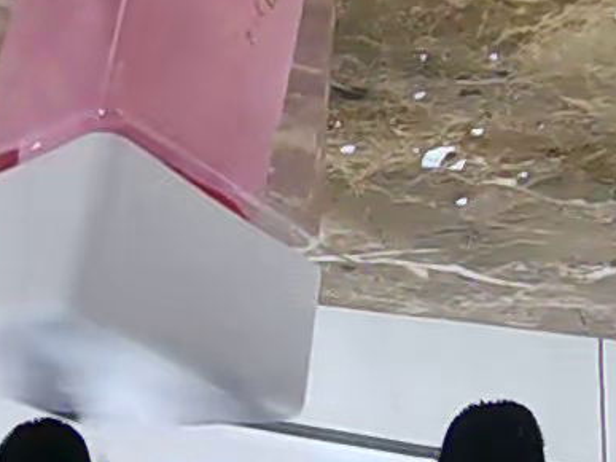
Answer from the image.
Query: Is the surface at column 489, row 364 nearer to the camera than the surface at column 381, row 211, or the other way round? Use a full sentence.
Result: Weighing the surface at column 381, row 211 against the surface at column 489, row 364 for camera distance, the nearer is the surface at column 381, row 211.
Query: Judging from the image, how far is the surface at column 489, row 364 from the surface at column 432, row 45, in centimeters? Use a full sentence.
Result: The distance separating the surface at column 489, row 364 and the surface at column 432, row 45 is roughly 41.3 centimeters.
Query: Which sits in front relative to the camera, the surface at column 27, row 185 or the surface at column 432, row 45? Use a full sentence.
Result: Comparing the surface at column 27, row 185 with the surface at column 432, row 45, the nearer to the camera is the surface at column 27, row 185.
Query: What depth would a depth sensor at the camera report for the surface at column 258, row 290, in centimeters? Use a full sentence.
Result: The depth of the surface at column 258, row 290 is 15.4 centimeters.
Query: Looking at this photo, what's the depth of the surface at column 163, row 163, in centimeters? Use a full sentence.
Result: The distance between the lens and the surface at column 163, row 163 is 14.1 centimeters.
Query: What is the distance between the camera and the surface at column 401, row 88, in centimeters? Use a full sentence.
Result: The distance between the lens and the surface at column 401, row 88 is 30.3 centimeters.
